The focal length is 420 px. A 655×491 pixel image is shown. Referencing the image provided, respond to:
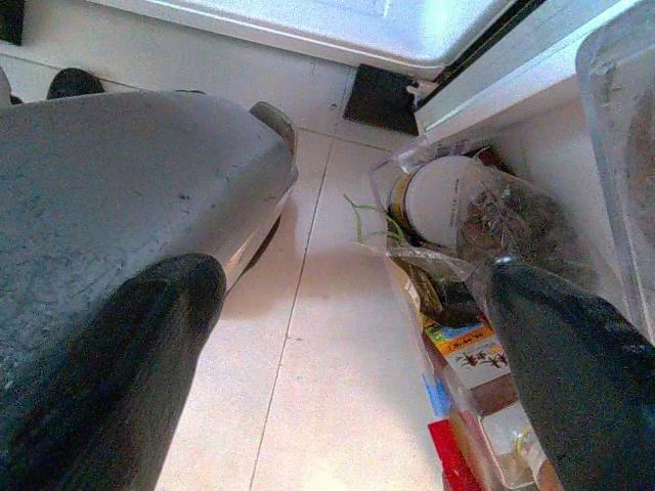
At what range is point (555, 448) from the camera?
0.250 ft

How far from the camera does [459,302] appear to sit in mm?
248

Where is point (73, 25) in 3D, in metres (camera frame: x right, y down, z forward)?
(-0.339, -0.288, 0.551)

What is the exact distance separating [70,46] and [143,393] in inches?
25.43

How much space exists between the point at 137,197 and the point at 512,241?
0.791 ft

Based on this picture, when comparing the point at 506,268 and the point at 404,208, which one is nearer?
the point at 506,268

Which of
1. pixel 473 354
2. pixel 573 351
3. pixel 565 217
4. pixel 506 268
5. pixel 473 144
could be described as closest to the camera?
pixel 573 351

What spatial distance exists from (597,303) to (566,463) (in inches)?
1.14

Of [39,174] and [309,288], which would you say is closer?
[39,174]

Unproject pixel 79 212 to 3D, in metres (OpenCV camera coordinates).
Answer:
(-0.057, -0.007, 0.095)

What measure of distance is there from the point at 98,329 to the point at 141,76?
59.2cm

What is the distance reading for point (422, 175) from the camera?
1.075 ft

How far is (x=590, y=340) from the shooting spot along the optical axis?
6.6 cm

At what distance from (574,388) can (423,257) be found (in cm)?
19.5

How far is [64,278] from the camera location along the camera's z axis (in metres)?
0.080

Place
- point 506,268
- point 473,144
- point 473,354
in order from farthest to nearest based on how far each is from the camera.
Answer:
point 473,144 → point 473,354 → point 506,268

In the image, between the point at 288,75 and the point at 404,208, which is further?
the point at 288,75

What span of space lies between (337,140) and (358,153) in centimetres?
3.8

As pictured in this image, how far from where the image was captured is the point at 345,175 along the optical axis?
24.71 inches

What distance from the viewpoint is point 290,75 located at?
60.0 cm

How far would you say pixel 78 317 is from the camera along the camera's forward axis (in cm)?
7.7

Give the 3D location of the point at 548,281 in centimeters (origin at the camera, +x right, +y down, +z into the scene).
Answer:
(4.4, 0.8, 8.2)

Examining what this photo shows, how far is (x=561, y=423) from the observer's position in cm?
7.4
